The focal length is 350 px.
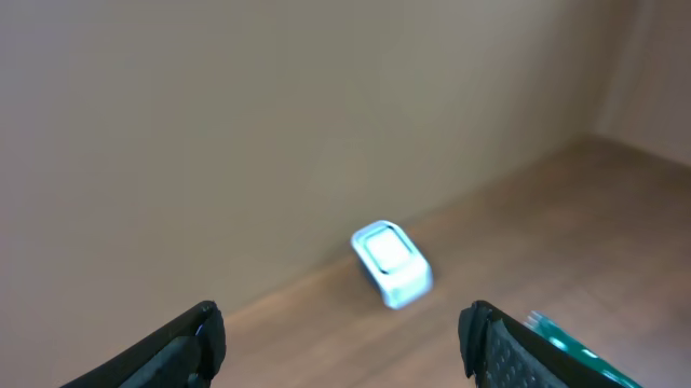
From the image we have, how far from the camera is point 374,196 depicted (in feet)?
2.171

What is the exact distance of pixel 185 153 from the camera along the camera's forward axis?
0.455 m

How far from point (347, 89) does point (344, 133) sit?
0.227 feet

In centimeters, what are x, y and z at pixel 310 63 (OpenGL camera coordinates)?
(-4.9, 17.8, -47.2)

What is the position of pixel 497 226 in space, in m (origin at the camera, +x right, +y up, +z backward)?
(0.307, -0.065, -0.714)

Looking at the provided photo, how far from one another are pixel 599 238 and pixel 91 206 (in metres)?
0.826

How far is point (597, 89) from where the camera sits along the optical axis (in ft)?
2.730

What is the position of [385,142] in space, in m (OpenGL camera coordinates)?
(0.068, 0.091, -0.609)

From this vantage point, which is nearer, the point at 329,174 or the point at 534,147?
the point at 329,174

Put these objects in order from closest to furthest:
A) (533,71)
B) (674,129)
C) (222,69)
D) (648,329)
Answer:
(222,69), (648,329), (533,71), (674,129)

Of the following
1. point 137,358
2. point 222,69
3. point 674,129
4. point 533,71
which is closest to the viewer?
point 137,358

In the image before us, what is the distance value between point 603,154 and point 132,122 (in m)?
0.988

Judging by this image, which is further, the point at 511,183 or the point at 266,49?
the point at 511,183

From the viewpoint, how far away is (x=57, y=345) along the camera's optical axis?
50.7cm

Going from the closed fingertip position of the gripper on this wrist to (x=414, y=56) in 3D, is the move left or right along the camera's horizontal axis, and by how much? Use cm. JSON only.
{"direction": "right", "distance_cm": 10.6}

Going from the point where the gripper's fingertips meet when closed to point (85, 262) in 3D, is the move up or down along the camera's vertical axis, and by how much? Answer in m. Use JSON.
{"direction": "down", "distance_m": 0.057}

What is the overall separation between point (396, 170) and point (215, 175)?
0.322 meters

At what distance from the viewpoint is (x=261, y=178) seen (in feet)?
1.736

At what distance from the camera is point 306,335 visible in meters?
0.583

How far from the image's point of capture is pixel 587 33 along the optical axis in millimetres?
713

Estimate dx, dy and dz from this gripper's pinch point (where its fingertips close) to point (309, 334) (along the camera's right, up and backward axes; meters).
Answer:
(-0.061, -0.199, -0.487)

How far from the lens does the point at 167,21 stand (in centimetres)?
37.0

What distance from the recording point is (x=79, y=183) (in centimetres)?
41.3

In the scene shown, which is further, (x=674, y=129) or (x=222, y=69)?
(x=674, y=129)

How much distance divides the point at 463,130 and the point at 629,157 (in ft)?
1.552

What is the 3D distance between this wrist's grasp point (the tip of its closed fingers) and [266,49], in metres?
0.414

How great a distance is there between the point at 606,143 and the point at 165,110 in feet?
3.278
